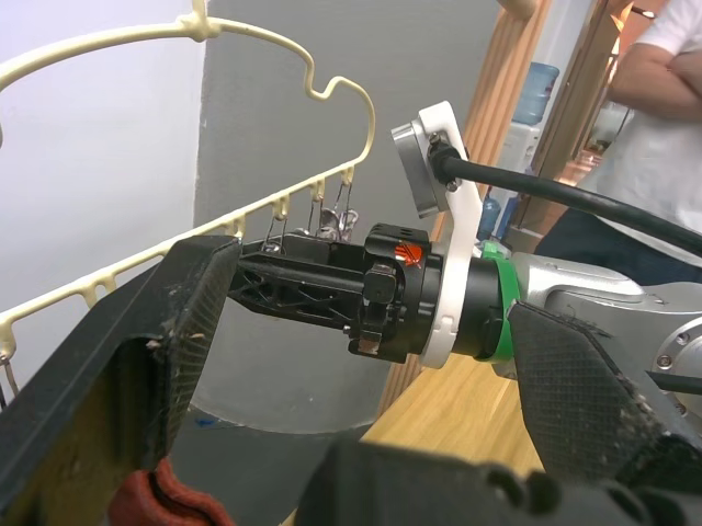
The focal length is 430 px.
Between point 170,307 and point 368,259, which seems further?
point 368,259

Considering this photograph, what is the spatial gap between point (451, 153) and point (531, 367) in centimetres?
9.1

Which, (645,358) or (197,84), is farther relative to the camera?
(197,84)

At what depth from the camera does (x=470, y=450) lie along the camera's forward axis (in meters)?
0.38

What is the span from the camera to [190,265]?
77 mm

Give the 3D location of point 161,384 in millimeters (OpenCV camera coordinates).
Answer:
(-29, 19, 66)

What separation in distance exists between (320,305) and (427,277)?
4.7cm

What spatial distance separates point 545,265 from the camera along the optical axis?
0.19 metres

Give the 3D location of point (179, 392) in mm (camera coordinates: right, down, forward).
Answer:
(-28, 21, 70)

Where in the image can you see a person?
[658,122]

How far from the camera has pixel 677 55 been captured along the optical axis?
827 mm

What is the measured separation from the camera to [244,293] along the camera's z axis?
0.18m

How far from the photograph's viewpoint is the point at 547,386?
8.7 cm

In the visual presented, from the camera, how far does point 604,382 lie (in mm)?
72

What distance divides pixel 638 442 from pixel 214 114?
3.115 feet

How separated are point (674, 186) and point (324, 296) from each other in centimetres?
99.5

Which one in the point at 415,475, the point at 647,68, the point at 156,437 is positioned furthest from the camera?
the point at 647,68

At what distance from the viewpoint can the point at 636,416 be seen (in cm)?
6.5
